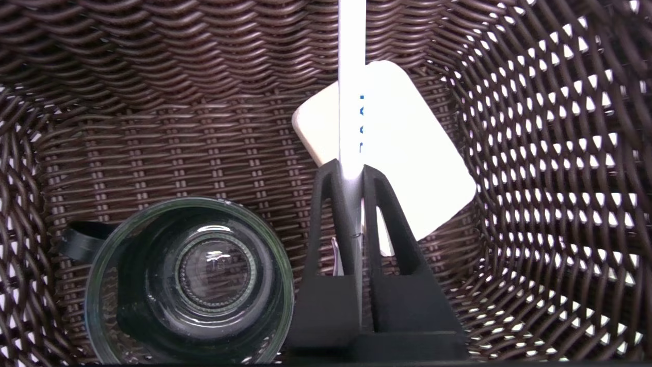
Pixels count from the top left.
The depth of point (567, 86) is 14.0 centimetres.
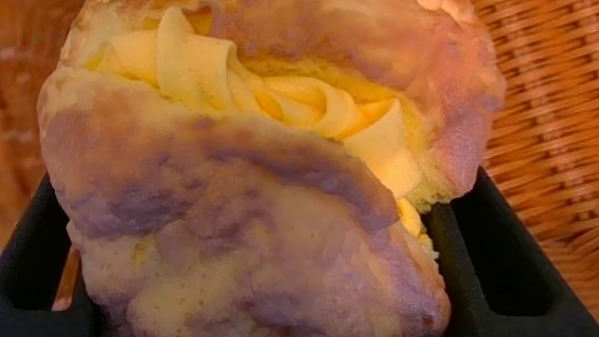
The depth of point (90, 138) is 8.1 centimetres.
